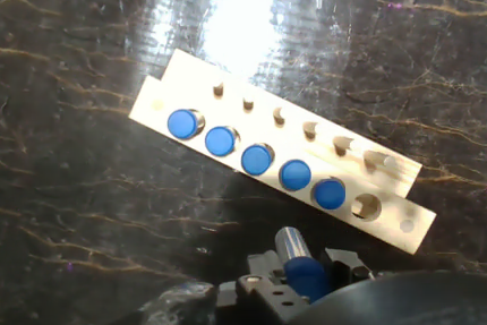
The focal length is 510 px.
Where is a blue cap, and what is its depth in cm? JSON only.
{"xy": [293, 176], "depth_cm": 35.6}
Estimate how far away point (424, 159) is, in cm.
45.7
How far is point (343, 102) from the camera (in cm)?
45.5
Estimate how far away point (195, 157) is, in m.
0.468
